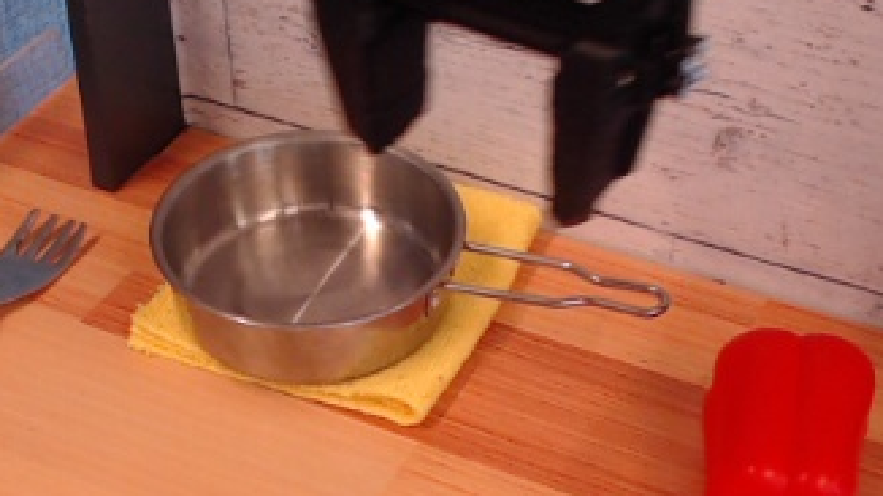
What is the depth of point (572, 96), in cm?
35.2
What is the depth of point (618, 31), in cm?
34.3
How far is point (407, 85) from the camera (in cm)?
40.4
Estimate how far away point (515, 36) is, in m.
0.363
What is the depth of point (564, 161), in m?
0.367
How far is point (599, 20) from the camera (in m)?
0.345
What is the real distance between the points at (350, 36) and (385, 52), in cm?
1.4
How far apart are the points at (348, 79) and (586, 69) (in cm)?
6.8
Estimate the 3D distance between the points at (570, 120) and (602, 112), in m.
0.009
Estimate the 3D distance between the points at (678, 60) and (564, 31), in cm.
2.7
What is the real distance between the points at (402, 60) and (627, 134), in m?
0.058
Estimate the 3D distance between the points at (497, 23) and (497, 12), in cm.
0.3
